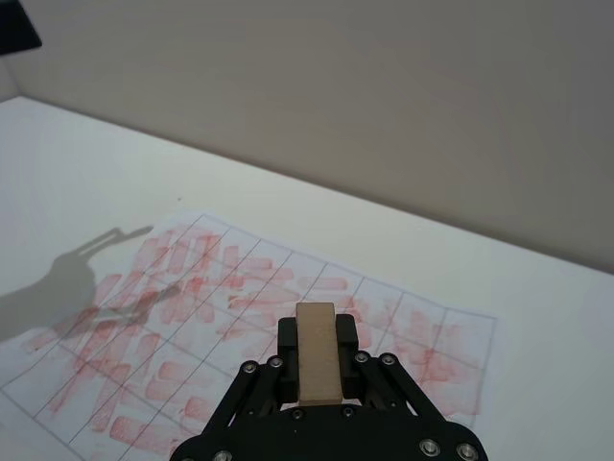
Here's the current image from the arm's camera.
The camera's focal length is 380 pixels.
Input: Estimate the camera's range to the spot at <217, 370>.
A: 36.3 centimeters
B: 24.6 centimeters
Output: B
Input: is the spot at <294, 156> behind the spot at <532, 157> depth-wise
A: Yes
B: No
Output: A
Input: Please determine whether the spot at <141, 48> is closer to the camera than the spot at <381, 347>.
A: Yes
B: No
Output: B
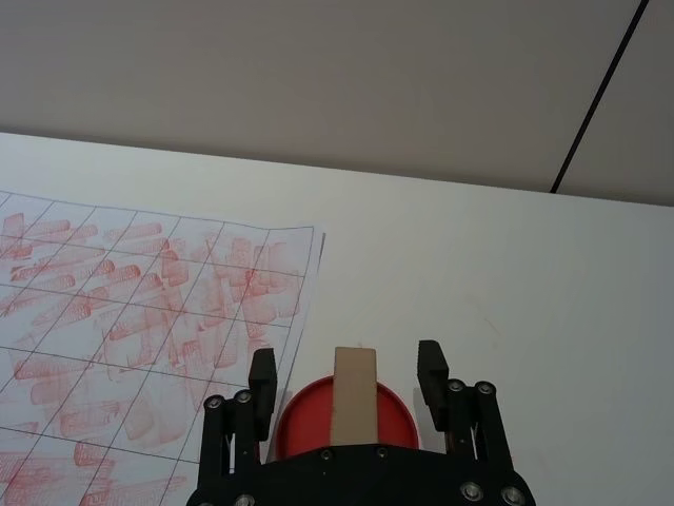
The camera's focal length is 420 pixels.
Input: Estimate the camera's range to the spot at <145, 481>.
A: 8.7 centimeters
B: 18.9 centimeters
C: 41.1 centimeters
Output: B
Input: is the spot at <458, 39> behind the spot at <243, 158> depth-wise
A: No
B: Yes
Output: A
Input: Please determine whether the spot at <263, 399> is closer to the camera than the spot at <370, 226>.
A: No
B: Yes
Output: B
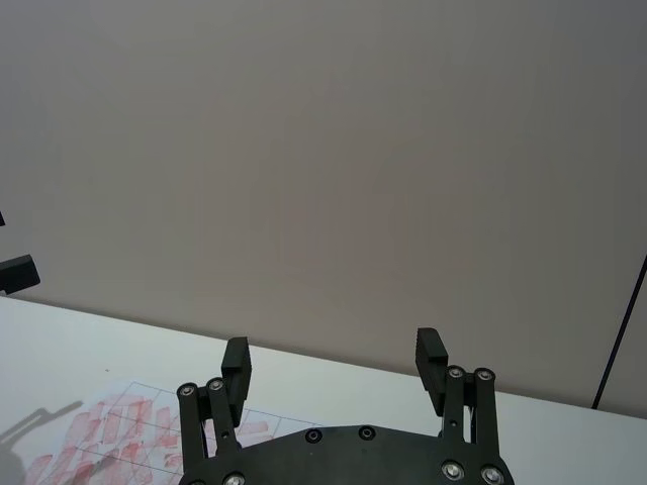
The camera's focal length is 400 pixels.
Input: Estimate the camera's range to the spot at <566, 54>.
A: 29.0 centimeters
B: 20.2 centimeters
Output: A
Input: is the spot at <472, 39> behind the spot at <96, 59> depth-wise
A: Yes
B: No
Output: B
